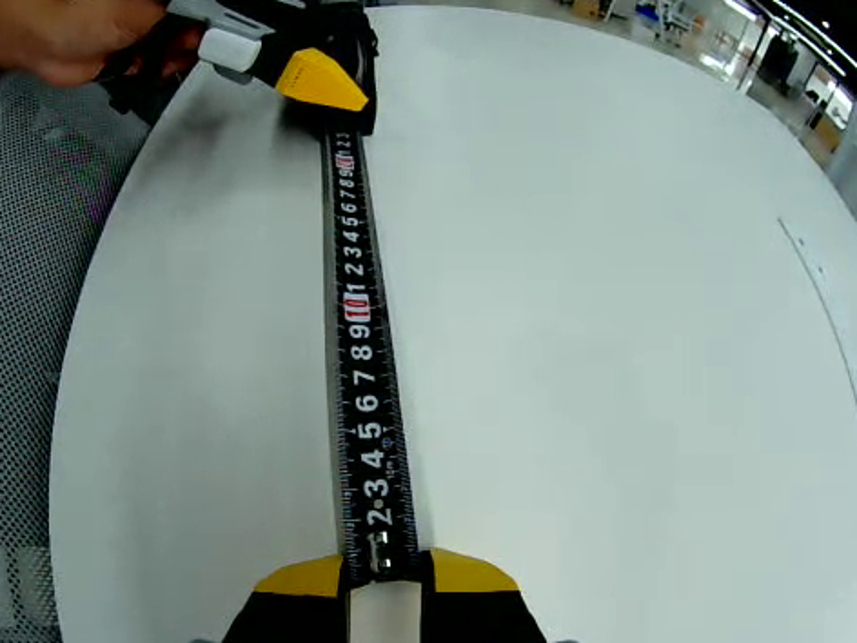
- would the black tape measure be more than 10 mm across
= Yes
